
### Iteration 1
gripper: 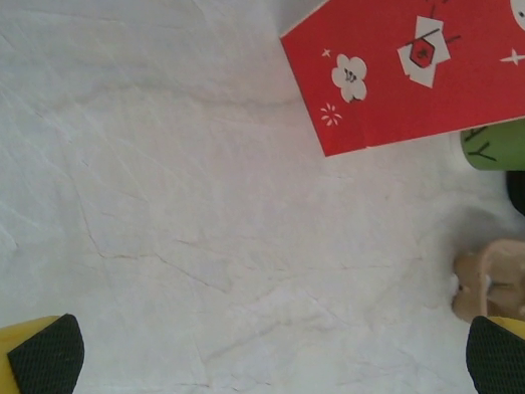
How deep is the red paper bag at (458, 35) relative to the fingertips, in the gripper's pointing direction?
Around 6.0 inches

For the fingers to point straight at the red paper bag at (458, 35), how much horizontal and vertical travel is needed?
Right: 3.9 inches, up: 2.1 inches


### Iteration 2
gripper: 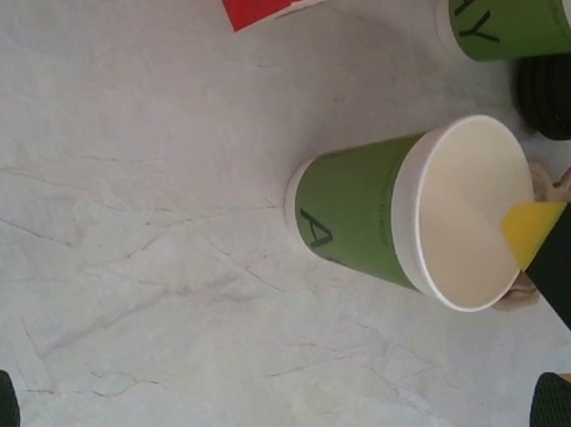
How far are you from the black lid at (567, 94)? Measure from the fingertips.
Around 15.7 inches


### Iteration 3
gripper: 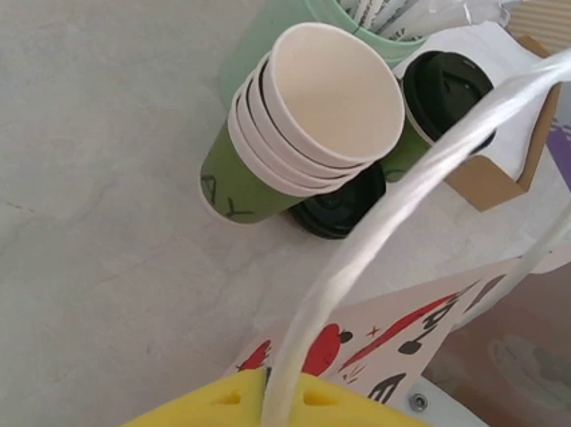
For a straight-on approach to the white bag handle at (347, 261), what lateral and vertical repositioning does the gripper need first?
Right: 0.4 inches, up: 1.3 inches


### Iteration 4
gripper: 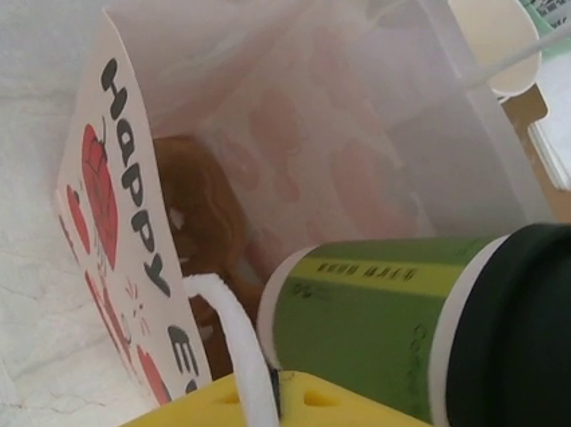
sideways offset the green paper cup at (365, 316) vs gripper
Right: 1.1 inches

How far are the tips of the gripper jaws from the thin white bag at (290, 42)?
Around 7.6 inches

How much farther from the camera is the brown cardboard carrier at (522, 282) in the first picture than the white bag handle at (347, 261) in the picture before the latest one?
13.9 inches

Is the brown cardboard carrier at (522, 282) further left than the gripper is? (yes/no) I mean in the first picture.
No

